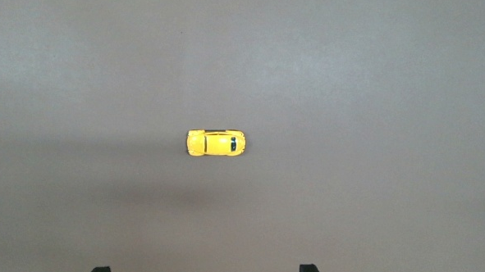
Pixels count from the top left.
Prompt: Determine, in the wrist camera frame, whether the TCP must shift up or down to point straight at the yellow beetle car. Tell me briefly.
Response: Head up to aim at the yellow beetle car.

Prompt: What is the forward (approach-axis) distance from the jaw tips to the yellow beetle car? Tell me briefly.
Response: It's 40.2cm.

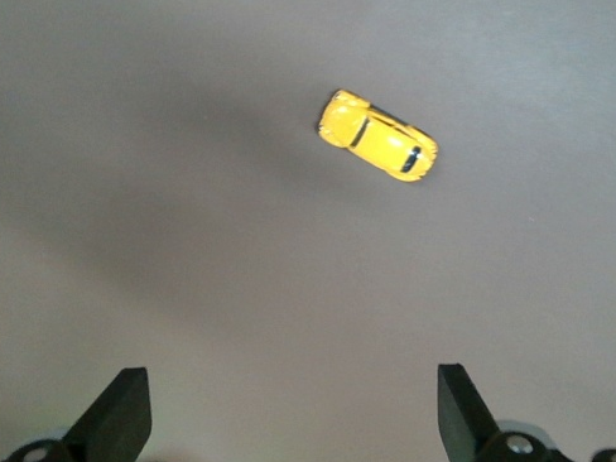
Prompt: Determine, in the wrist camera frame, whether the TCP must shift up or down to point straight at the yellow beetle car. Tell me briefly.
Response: Head up to aim at the yellow beetle car.

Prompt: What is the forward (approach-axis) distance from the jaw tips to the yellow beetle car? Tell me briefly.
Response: It's 25.4cm.

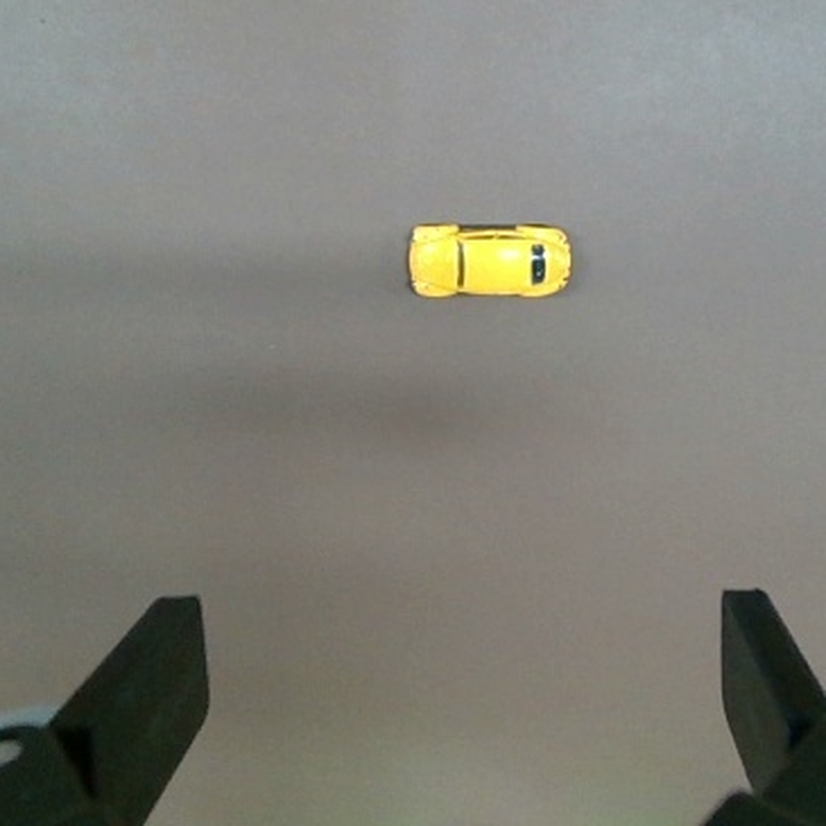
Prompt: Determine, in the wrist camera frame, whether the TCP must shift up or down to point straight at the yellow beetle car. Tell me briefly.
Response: Head up to aim at the yellow beetle car.

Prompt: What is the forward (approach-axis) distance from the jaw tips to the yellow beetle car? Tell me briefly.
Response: It's 39.6cm.

